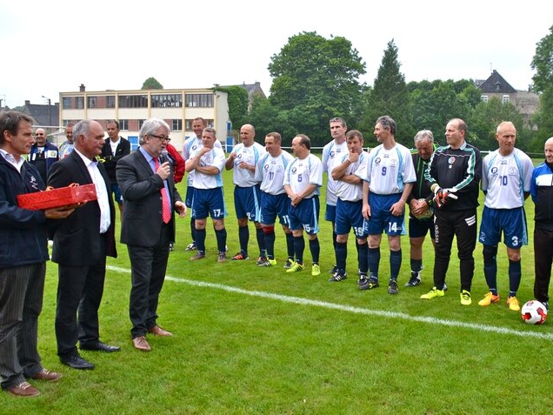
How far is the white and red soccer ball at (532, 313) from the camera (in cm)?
621.5
